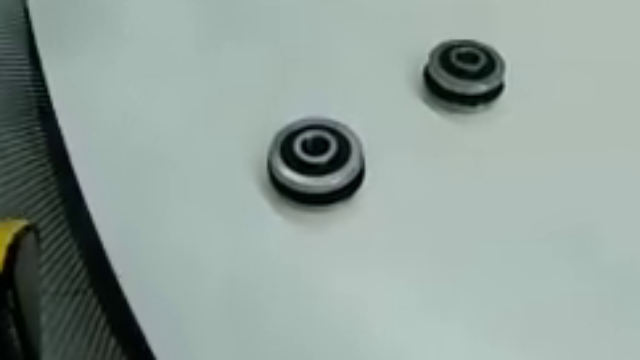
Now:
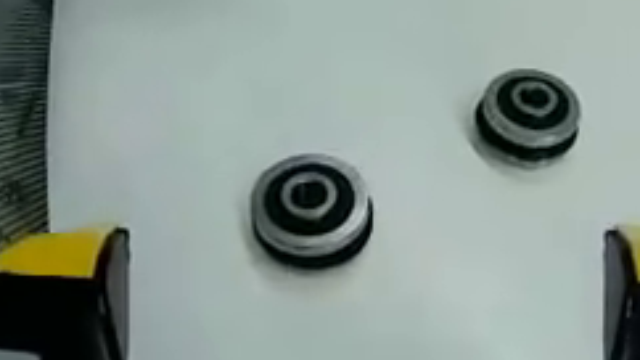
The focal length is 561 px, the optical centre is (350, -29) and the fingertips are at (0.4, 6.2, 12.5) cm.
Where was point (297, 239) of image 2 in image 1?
[310, 180]
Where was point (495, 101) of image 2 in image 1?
[438, 63]
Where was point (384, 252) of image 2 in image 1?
[377, 188]
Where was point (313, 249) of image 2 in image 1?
[323, 187]
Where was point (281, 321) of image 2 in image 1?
[303, 255]
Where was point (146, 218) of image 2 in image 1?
[166, 182]
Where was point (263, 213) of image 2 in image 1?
[279, 162]
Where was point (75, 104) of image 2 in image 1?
[81, 106]
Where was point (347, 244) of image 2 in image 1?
[349, 182]
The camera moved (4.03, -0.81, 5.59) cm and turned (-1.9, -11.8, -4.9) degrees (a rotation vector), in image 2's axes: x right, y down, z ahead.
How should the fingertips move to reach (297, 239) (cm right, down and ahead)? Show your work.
Match in image 1: (310, 180)
Lens distortion: large, but it mostly cancels out here
Without the rotation = (310, 180) rotated by (1.9, 11.8, 4.9) degrees = (409, 160)
Parallax in x = 409 − 297 = 112 px
Pixels from centre = 409 − 350 = 59 px
Depth = (focal length × move right − pixels from centre × move ahead) / parallax = (561 × 4.03 − 59 × 5.59) / 112 = (2260.83 − 329.81) / 112 = 1931.02 / 112 = 17.2 cm
Right of the camera ≈ -1.8 cm
Down from the camera ≈ 9.0 cm
Offset = (right, down, depth) − fingertips = (-1.8, 9.0, 17.2) − (0.4, 6.2, 12.5) = (-2.2, 2.8, 4.7) cm
If I closed now, would that point be between the fingertips? no
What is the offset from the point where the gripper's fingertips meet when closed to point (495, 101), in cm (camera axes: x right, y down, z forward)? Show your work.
Match in image 1: (438, 63)
Lens distortion: too large to triangulate
Estimated depth ≈ 21.8 cm
Right of the camera ≈ 5.9 cm
Down from the camera ≈ 5.3 cm
Offset = (right, down, depth) − fingertips = (5.9, 5.3, 21.8) − (0.4, 6.2, 12.5) = (5.5, -0.9, 9.3) cm
If I closed now, would that point be between the fingertips? no
